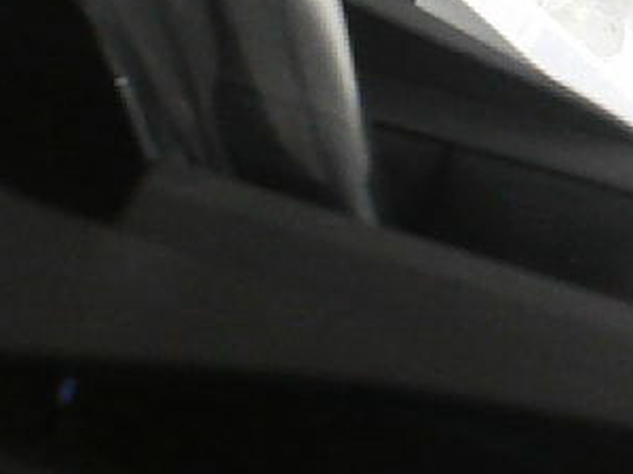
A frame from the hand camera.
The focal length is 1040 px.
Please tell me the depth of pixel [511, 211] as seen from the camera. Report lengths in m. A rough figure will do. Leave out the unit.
0.10
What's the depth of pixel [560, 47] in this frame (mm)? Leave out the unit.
373
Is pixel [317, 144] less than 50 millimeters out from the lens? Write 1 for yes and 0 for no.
0
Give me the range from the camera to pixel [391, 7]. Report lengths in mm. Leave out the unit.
103
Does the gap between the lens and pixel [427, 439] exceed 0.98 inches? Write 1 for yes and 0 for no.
1
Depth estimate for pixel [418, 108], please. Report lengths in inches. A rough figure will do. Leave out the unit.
4
